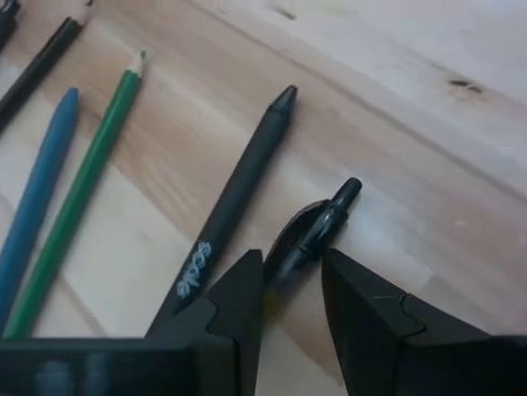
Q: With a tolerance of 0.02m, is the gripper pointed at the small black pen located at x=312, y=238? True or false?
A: True
